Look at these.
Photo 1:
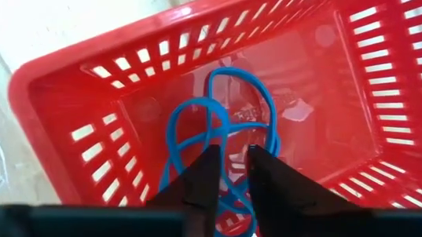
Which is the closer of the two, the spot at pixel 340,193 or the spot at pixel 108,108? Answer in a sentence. Measured from the camera, the closer of the spot at pixel 340,193 and the spot at pixel 108,108 is the spot at pixel 108,108.
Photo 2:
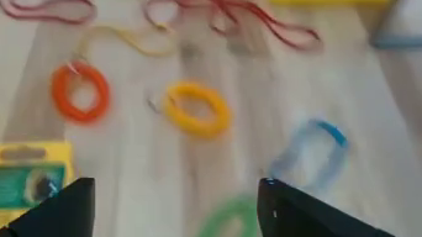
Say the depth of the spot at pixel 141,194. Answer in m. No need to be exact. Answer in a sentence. Measured from the camera, the spot at pixel 141,194 is 0.27 m away.
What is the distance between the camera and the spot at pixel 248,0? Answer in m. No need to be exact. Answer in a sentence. The spot at pixel 248,0 appears at a camera distance of 0.42 m.
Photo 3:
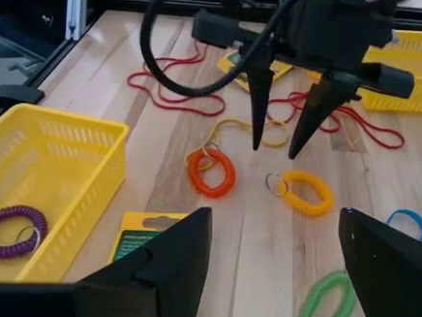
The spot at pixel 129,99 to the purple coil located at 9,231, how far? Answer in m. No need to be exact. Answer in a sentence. The purple coil located at 9,231 lies at a distance from the spot at pixel 129,99 of about 0.19 m.
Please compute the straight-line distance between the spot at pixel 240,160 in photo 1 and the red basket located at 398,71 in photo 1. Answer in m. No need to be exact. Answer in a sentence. A string stretched from the spot at pixel 240,160 in photo 1 to the red basket located at 398,71 in photo 1 would measure 0.09 m.
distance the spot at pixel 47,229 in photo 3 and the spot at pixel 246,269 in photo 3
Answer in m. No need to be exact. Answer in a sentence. The estimated distance from the spot at pixel 246,269 in photo 3 to the spot at pixel 47,229 in photo 3 is 0.17 m.
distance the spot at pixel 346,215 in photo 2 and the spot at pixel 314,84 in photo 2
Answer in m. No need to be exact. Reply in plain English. Straight-line distance, the spot at pixel 346,215 in photo 2 to the spot at pixel 314,84 in photo 2: 0.28 m.
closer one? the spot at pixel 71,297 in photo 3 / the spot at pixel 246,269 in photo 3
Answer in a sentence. Comparing the spot at pixel 71,297 in photo 3 with the spot at pixel 246,269 in photo 3, the nearer to the camera is the spot at pixel 71,297 in photo 3.
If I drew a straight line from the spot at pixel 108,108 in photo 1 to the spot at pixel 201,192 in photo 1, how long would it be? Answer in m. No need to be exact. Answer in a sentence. The segment joining the spot at pixel 108,108 in photo 1 and the spot at pixel 201,192 in photo 1 has a length of 0.07 m.
